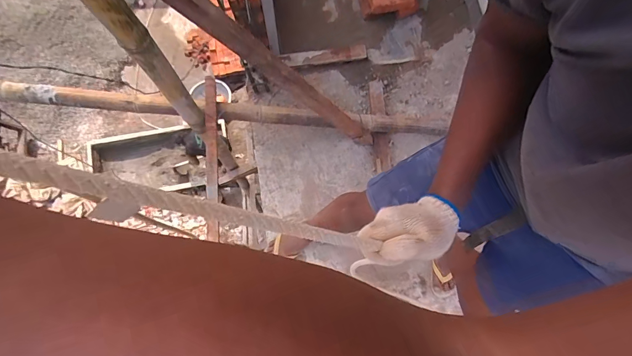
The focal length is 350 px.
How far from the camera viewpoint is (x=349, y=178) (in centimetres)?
139.7

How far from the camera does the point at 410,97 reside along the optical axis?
1486 millimetres

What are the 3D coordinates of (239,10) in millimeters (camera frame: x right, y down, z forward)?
(-252, -552, 1155)

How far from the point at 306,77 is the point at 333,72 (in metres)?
0.117

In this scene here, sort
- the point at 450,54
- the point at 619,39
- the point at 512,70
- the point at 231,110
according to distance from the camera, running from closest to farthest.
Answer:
1. the point at 619,39
2. the point at 512,70
3. the point at 231,110
4. the point at 450,54

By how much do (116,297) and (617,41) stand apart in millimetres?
279

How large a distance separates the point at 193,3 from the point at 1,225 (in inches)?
27.00

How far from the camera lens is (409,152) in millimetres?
1384

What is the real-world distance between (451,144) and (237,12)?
968 mm

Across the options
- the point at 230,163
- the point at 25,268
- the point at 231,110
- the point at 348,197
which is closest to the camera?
the point at 25,268

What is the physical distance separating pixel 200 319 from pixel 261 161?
1.350 meters

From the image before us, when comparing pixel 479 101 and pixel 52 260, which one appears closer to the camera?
pixel 52 260

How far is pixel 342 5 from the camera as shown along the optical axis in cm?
152.7

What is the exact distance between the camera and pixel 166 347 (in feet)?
0.267

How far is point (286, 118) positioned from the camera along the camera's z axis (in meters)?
1.285

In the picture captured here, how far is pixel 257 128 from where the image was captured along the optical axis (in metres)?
1.462

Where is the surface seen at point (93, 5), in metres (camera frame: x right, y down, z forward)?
(-0.373, -0.289, 0.587)

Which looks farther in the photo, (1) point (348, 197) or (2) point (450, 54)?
(2) point (450, 54)

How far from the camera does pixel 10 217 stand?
9.3cm

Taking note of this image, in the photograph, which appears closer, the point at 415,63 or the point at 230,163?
the point at 415,63

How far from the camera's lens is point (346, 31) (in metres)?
1.505

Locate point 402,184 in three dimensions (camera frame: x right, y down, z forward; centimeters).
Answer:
(17.0, 1.3, 69.1)

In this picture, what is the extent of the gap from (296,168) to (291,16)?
2.061 feet
